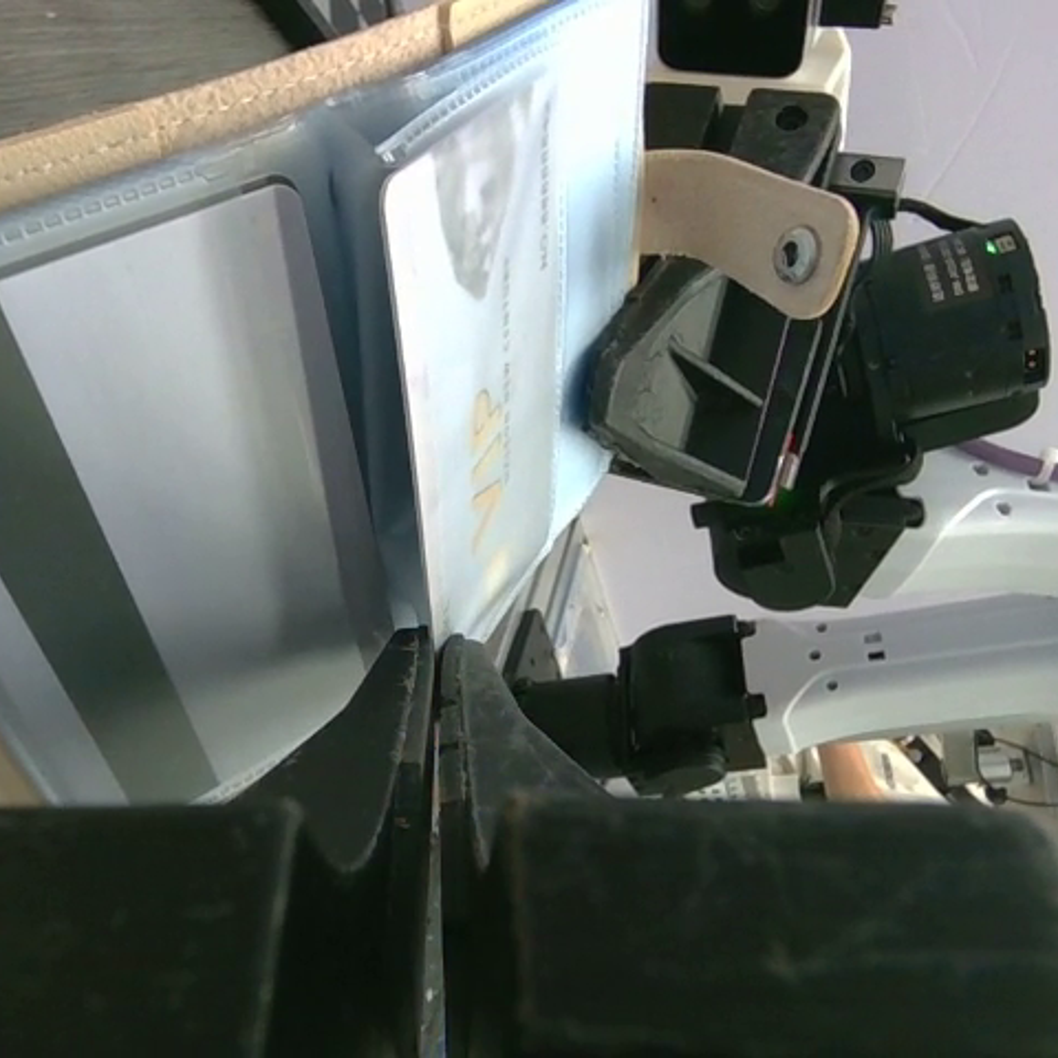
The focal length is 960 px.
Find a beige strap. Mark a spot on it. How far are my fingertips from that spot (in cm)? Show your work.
Where the fingertips would meet: pixel (427, 649), depth ~ 14.9 cm
Beige strap: pixel (724, 210), depth ~ 19.1 cm
Ahead = object depth - fingertip depth = 19.1 - 14.9 = 4.2 cm
Right of the fingertips ~ 5.9 cm
Down from the fingertips ~ -8.3 cm
Distance = sqrt(ahead**2 + right**2 + down**2) = sqrt(4.2**2 + 5.9**2 + (-8.3)**2) = 11.0 cm
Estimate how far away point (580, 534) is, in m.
0.853
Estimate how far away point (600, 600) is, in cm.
87.7
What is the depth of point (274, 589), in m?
0.132
